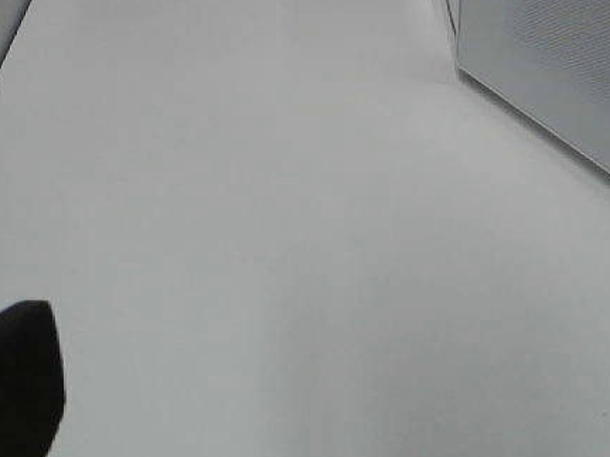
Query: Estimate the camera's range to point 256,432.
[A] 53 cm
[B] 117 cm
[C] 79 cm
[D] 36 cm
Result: [D]
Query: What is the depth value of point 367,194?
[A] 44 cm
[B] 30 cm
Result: [A]
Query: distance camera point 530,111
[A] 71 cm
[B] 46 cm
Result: [B]
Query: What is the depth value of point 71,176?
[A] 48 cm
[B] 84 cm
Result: [A]
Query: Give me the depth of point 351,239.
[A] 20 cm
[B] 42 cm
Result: [B]
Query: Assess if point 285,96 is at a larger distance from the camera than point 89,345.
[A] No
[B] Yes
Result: [B]
